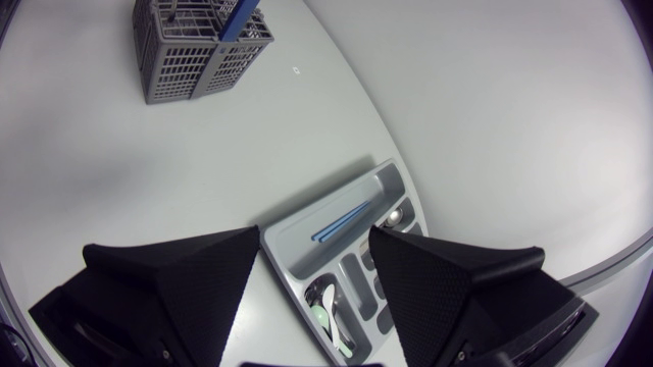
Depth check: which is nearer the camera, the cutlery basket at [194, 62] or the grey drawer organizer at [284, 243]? the cutlery basket
